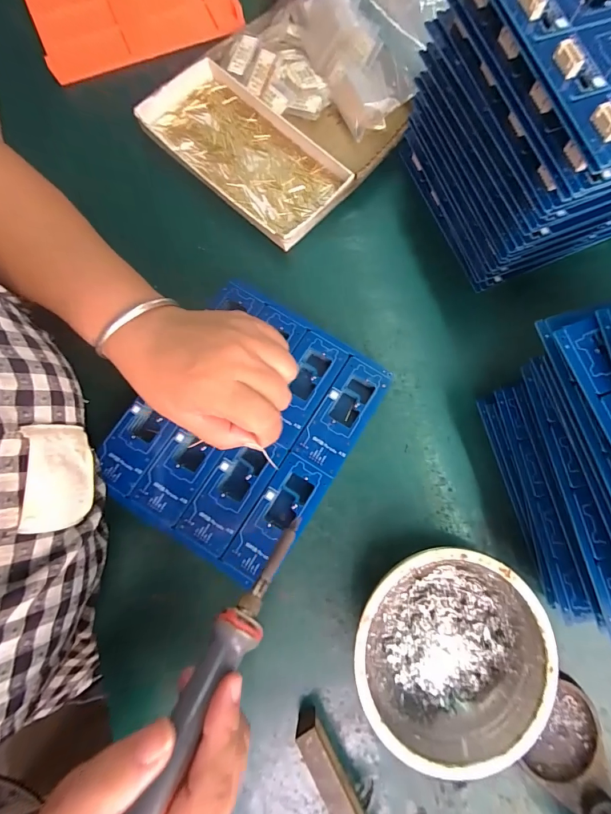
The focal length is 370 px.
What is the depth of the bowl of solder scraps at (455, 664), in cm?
25.8
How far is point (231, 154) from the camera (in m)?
0.338
